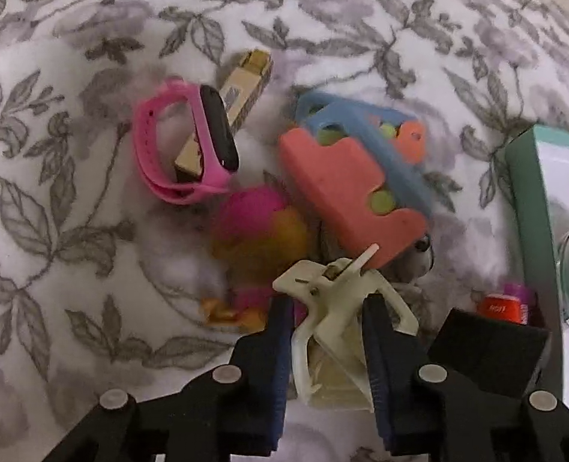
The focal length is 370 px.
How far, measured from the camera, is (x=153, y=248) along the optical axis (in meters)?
0.169

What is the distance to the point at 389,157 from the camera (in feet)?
0.466

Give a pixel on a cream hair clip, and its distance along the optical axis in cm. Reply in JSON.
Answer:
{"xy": [338, 326], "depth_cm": 11.9}

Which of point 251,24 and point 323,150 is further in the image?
point 251,24

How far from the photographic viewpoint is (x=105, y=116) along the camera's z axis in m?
0.183

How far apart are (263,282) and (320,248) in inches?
1.05

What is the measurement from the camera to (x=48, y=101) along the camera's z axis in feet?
0.592

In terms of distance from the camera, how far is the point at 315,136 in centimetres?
14.9

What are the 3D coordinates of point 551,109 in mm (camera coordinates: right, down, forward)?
(214, -97, 229)

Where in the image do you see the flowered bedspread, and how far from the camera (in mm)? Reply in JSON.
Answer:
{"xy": [26, 98], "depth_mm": 178}

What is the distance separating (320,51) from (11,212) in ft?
0.677

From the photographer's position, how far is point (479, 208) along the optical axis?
196 millimetres

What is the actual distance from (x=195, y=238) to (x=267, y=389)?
10.5 centimetres

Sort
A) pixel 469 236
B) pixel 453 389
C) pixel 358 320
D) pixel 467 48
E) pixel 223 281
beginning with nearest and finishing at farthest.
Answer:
pixel 453 389
pixel 358 320
pixel 223 281
pixel 469 236
pixel 467 48

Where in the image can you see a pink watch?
[182,146]

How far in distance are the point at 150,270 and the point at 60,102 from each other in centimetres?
11.8

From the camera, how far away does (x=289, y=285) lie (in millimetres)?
125

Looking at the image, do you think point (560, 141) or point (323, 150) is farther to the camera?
point (560, 141)

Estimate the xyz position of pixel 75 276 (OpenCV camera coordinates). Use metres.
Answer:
(-0.104, 0.023, 0.160)

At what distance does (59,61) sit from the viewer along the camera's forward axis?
0.187 meters
